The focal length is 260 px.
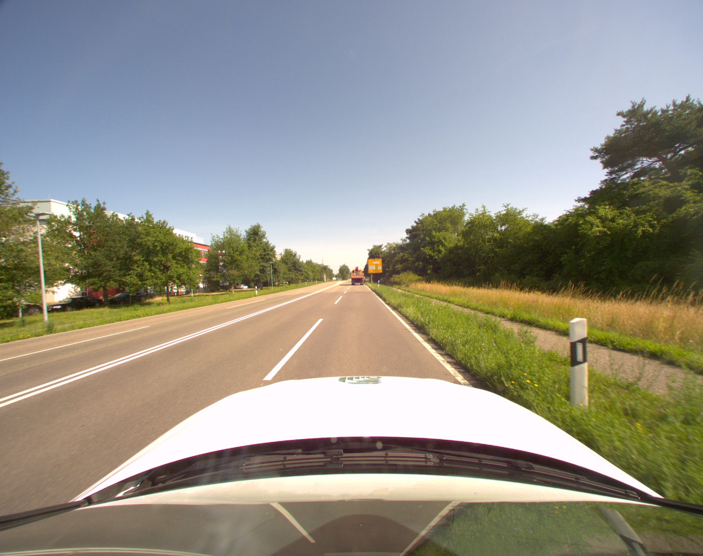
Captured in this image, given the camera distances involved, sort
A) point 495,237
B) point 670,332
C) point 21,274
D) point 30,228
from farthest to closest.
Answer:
point 495,237, point 30,228, point 21,274, point 670,332

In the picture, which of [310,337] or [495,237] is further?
[495,237]

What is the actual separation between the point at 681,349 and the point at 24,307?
79.2 feet

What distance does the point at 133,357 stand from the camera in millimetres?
5272

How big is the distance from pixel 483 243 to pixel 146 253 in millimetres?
36295

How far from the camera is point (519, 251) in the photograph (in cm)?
2703

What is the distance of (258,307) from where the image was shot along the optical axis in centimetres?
1476

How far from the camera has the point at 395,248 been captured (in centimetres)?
7163

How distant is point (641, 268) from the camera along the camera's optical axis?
16.7 m

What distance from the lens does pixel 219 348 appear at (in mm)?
5897

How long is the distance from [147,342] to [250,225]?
5510 centimetres

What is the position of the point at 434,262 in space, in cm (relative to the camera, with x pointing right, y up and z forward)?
(1282, 217, 4317)

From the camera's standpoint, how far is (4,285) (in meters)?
12.3

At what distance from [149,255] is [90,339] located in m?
24.4

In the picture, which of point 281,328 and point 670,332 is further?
point 281,328

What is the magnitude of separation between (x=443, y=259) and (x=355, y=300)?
2358 cm

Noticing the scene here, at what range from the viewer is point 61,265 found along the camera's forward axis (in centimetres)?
1562

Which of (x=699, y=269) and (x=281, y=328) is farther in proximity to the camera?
(x=699, y=269)

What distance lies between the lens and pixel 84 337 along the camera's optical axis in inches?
332

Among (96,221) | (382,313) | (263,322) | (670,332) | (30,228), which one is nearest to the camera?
(670,332)

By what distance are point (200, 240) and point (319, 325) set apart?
85.8m

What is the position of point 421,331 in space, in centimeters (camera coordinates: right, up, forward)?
(180, -152, 735)

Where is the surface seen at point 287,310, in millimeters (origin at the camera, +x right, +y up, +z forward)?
(-3399, -1641, 12931)
